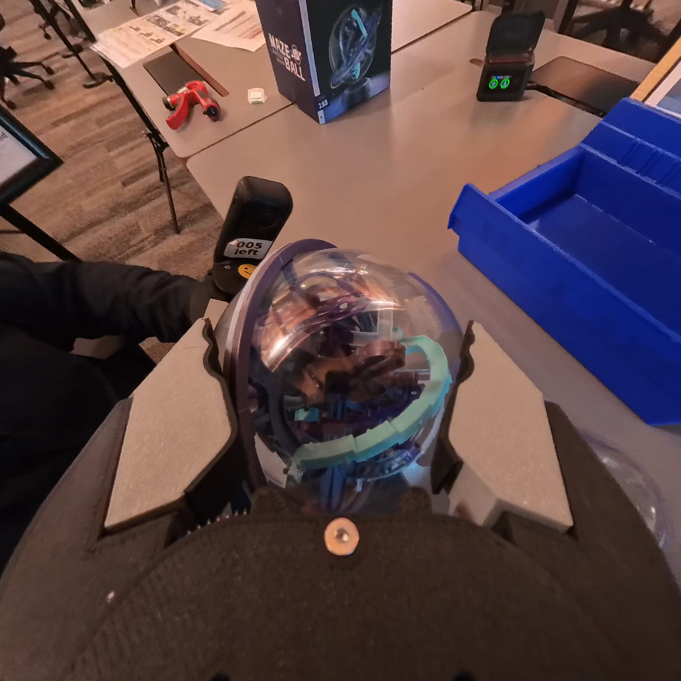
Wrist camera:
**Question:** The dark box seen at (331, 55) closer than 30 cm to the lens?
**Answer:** No.

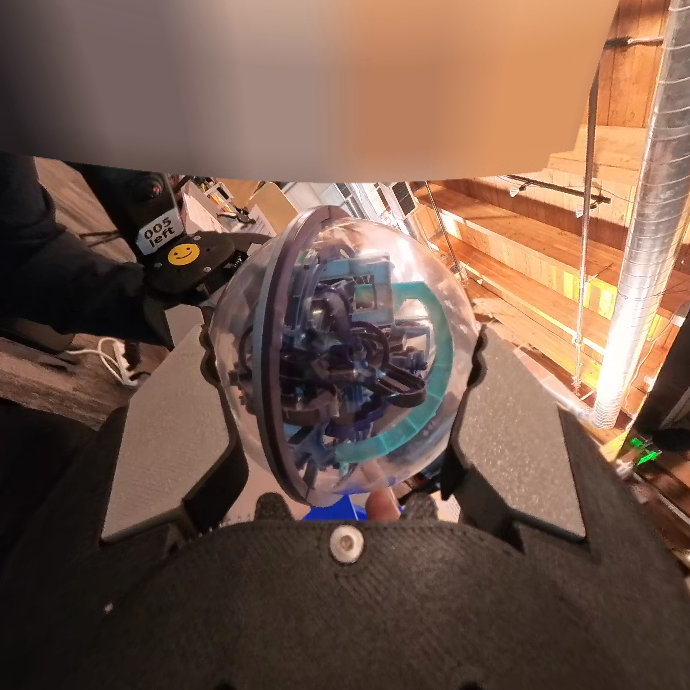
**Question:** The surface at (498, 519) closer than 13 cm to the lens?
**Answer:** Yes.

